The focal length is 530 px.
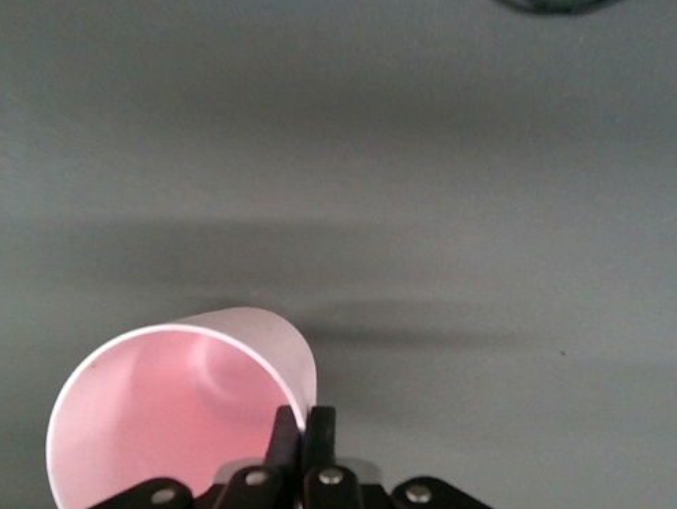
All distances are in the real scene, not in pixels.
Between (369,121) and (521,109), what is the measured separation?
0.07 m

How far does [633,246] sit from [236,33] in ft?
0.71

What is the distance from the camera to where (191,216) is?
258mm

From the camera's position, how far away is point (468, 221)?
258 mm

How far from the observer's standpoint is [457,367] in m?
0.27

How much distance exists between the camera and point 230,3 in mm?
243

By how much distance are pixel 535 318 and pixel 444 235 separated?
2.47 inches

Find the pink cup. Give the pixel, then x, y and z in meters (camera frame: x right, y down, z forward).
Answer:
(182, 408), at (-0.063, 0.063, 0.214)

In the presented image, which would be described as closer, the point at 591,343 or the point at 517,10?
the point at 517,10

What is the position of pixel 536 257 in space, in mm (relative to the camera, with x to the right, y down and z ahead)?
(97, 1, 261)

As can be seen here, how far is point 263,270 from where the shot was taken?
0.861 feet

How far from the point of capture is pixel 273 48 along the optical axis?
24.6 cm

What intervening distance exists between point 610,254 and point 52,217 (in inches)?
10.83

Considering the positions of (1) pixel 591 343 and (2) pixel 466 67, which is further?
(1) pixel 591 343

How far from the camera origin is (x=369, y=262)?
26.1 cm

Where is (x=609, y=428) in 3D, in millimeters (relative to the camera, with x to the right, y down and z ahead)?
(140, 90, 275)

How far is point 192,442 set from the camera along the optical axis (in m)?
0.21
